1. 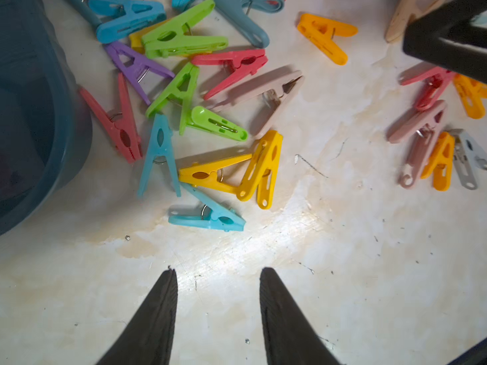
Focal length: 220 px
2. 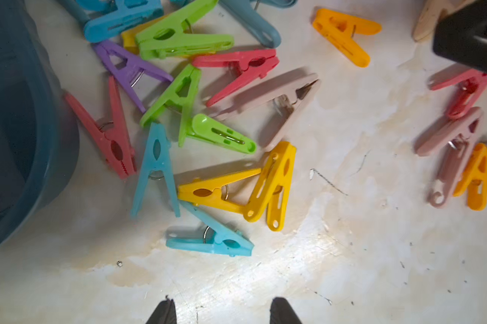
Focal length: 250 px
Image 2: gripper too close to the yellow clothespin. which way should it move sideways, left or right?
left
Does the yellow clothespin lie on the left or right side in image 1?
right
